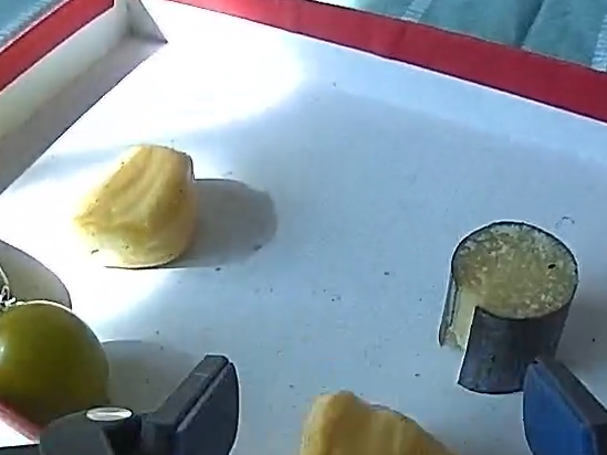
Q: If I'm facing the camera, should I look to my left or right of the green tomato at (x=42, y=360) to find the wrinkled yellow fruit chunk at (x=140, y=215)? Format: JSON
A: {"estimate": "left"}
Q: The wrinkled yellow fruit chunk would end up on which side, right or left, if the picture were turned through 360°? Format: JSON
A: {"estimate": "left"}
